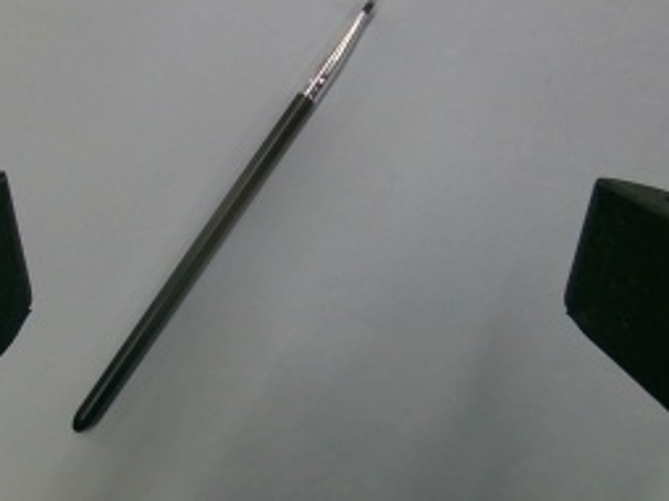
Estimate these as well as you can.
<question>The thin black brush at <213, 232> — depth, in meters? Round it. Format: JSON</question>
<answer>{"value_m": 0.16}</answer>
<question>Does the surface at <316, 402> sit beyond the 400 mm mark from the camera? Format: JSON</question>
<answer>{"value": false}</answer>
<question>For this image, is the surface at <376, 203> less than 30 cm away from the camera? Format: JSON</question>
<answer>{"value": true}</answer>
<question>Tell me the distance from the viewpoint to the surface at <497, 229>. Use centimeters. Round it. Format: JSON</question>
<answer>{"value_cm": 17}</answer>
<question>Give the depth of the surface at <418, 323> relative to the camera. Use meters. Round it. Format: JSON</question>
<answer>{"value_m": 0.16}</answer>
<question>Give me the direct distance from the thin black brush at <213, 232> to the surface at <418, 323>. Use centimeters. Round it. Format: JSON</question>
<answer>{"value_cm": 6}</answer>
